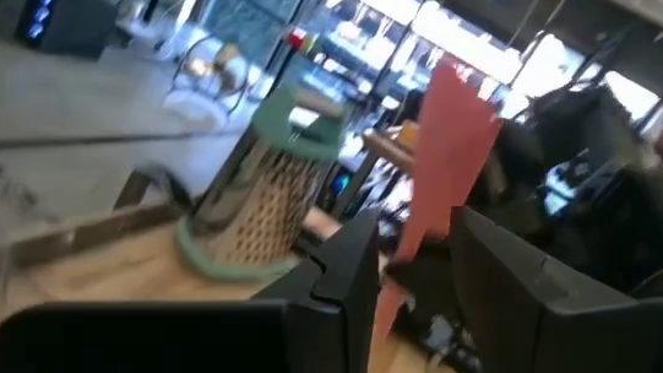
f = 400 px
Question: in gripper-cam coordinates, is the flat blade at pixel (462, 129) an up move or a down move?
Answer: up

Question: How far must the end effector travel sideways and vertically to aim directly at the orange-red spatula at pixel (451, 165)? I need it in inches. Leave out the unit. Use signs: + is right and up.
Answer: (0.5, 0.3)

Question: Approach-axis distance from fingertips to the orange-red spatula at pixel (451, 165), please. I need it in inches. Leave out the unit.
Answer: 1.1

Question: How far must the end effector move forward until its tips are level with the flat blade at pixel (462, 129)? I need it in inches. Leave out the unit.
Answer: 1.0

Question: Side of the flat blade at pixel (462, 129) with respect to the end effector: left or right?
Answer: right

